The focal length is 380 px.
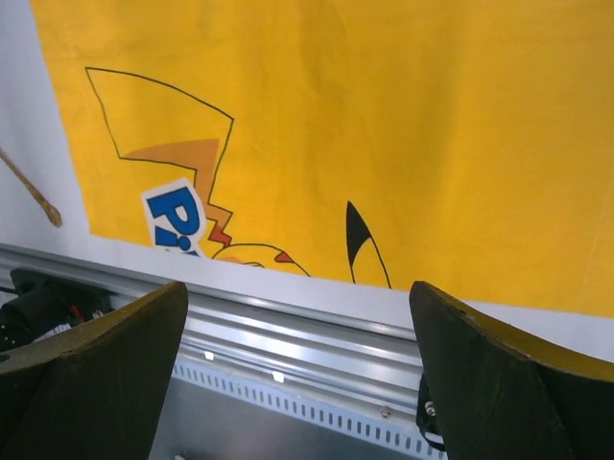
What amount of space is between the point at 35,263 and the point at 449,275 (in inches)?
22.49

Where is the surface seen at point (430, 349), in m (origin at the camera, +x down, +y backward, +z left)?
(0.039, -0.126, -0.042)

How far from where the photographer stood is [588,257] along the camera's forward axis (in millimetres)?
261

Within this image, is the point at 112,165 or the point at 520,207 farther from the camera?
the point at 112,165

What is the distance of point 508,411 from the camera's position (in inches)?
3.09

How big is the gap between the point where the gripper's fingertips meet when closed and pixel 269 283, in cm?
24.3

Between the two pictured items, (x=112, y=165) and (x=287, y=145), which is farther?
(x=112, y=165)

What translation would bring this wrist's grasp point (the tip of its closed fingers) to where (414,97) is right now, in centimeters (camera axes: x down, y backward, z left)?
(-11.7, -11.8, -8.1)

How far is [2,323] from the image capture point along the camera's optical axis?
44.7cm

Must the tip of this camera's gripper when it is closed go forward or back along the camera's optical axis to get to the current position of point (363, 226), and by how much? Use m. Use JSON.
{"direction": "forward", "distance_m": 0.171}

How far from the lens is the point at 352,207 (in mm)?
317

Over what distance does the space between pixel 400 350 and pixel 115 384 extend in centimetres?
30.7

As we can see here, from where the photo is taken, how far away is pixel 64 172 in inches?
17.62

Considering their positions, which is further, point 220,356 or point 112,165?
point 220,356

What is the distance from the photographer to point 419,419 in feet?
1.194

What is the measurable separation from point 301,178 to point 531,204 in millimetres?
177

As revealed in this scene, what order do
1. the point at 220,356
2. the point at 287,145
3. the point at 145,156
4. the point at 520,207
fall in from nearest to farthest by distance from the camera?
1. the point at 520,207
2. the point at 287,145
3. the point at 145,156
4. the point at 220,356

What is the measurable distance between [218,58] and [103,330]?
11.09 inches

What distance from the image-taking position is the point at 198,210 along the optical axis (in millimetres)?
387

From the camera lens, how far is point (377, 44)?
263 millimetres

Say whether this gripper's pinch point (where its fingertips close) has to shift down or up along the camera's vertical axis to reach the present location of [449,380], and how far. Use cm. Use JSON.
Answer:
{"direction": "down", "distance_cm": 2.3}

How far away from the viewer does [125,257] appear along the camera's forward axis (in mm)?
462

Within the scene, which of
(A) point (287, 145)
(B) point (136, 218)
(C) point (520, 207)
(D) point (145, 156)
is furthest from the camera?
(B) point (136, 218)

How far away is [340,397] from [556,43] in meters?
0.365

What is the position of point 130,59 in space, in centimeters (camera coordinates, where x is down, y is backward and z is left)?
(-16.3, -34.9, 16.5)

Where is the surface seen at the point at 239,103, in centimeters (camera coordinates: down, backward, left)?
(-11.1, -32.2, 5.8)

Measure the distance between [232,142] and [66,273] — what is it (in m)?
0.357
